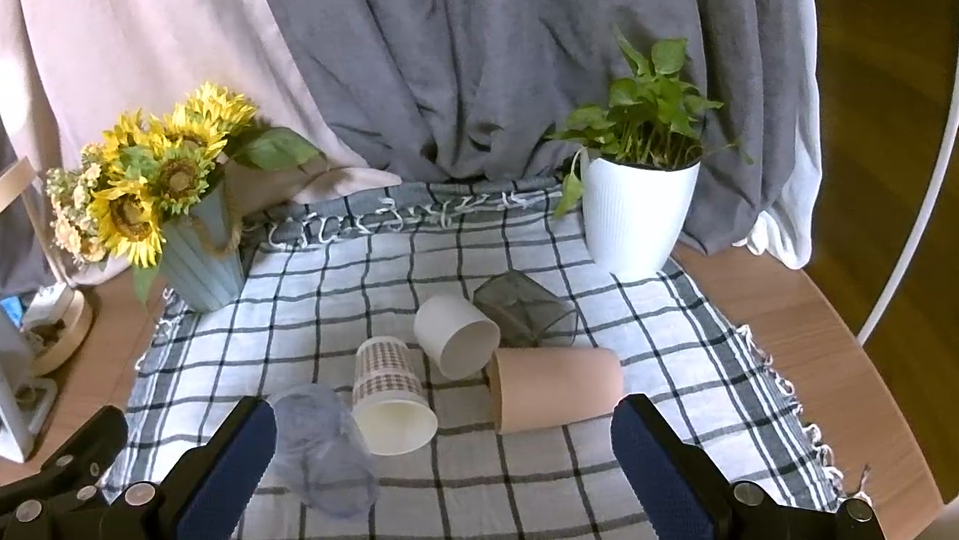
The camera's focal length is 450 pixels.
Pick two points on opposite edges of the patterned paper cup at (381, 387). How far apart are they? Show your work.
Actual size ≈ 10.8 cm
Edge pixels: (363, 343), (409, 453)
Size in pixels = √((409 - 363)² + (453 - 343)²) = 119 px
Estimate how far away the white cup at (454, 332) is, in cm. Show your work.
Actual size ≈ 6.4 cm
Edge pixels: (431, 360), (476, 307)
Size in pixels = √((476 - 431)² + (360 - 307)²) = 70 px
Distance = focal length · actual size / size in pixels = 450 · 6.4 / 70 = 41.1 cm
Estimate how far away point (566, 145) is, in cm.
63.0
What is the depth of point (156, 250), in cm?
37.7
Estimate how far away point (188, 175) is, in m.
0.39
